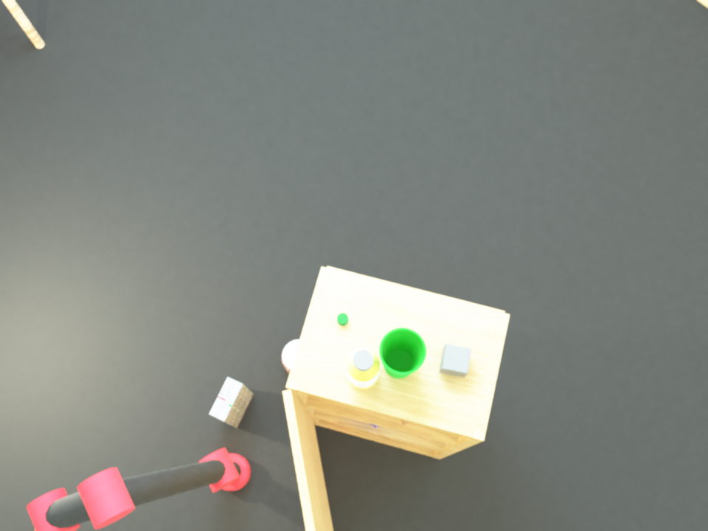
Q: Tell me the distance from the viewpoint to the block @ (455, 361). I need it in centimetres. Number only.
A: 108
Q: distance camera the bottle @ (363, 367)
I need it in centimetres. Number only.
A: 100
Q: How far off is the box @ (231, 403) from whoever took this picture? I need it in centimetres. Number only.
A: 156
